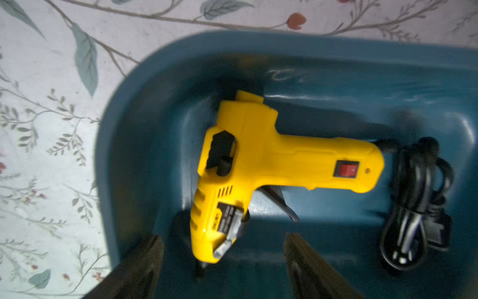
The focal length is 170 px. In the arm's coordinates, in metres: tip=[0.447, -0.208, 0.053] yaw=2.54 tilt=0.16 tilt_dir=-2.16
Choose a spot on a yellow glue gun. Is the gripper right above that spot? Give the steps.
Yellow glue gun: at (251, 158)
Spot straight below the gripper: (227, 235)
Error right in the image ≈ 0.013 m
Error up in the image ≈ 0.045 m
Image right, in the arm's axes = (cos(yaw), sin(yaw)) = (cos(2.54), sin(2.54)) = (-0.824, 0.566)
Image up, in the arm's axes = (-sin(yaw), cos(yaw)) = (-0.566, -0.824)
Move = error right × image right + error up × image up = 0.013 × (-0.824, 0.566) + 0.045 × (-0.566, -0.824) = (-0.036, -0.030) m
Target = tip + move = (0.447, -0.208) + (-0.036, -0.030) = (0.411, -0.238) m
Distance to move = √((-0.036)² + (-0.030)²) = 0.047 m
Lined up (within 0.02 m)? 0.047 ≥ 0.02, so no
